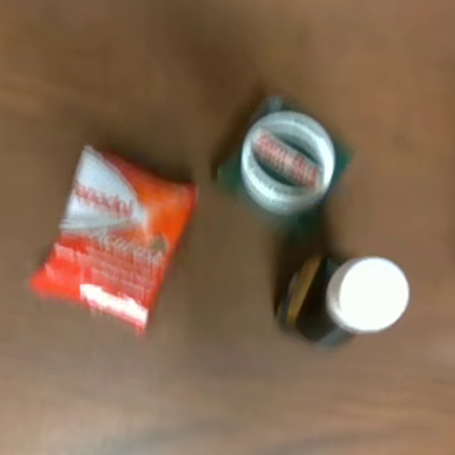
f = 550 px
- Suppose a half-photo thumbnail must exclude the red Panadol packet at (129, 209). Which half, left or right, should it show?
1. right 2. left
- 1
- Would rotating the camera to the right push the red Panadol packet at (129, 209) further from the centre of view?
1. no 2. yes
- 2
